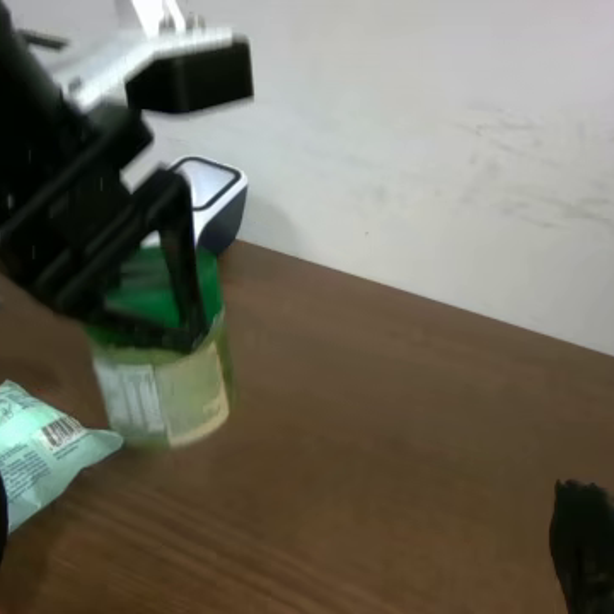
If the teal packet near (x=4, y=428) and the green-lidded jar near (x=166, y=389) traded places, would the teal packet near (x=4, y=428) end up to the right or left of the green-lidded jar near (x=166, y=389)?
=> right
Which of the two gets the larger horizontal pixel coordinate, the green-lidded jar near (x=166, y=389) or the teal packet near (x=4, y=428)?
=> the green-lidded jar
